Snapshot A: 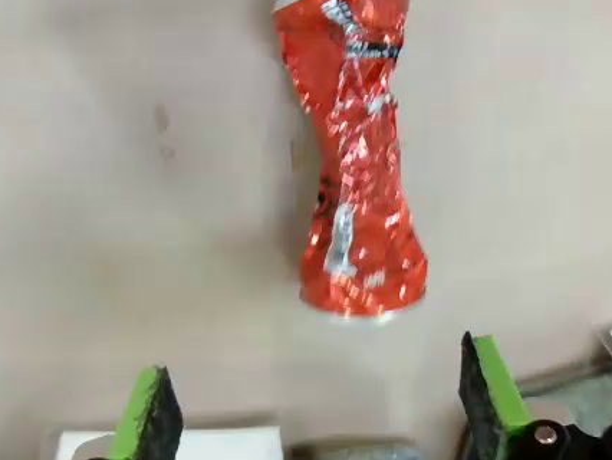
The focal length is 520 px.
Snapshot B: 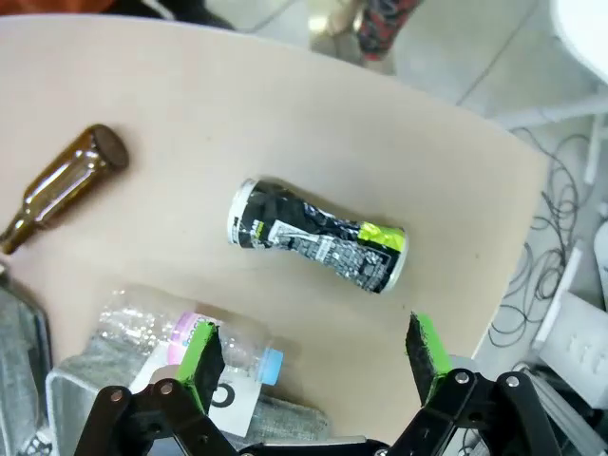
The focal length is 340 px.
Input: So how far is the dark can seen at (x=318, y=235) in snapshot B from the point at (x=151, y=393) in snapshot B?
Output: about 17.6 cm
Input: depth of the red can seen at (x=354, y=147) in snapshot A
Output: about 17.9 cm
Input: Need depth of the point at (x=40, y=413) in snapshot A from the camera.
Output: about 22.7 cm
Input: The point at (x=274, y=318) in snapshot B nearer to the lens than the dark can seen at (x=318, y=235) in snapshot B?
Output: no
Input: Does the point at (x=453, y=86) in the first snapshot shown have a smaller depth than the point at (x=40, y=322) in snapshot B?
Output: yes
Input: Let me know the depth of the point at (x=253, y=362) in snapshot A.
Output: about 24.2 cm
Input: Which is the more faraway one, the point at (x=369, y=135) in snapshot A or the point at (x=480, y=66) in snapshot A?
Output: the point at (x=480, y=66) in snapshot A
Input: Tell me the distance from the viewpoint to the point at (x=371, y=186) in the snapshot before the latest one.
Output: about 18.3 cm
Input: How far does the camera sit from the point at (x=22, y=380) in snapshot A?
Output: about 22.1 cm
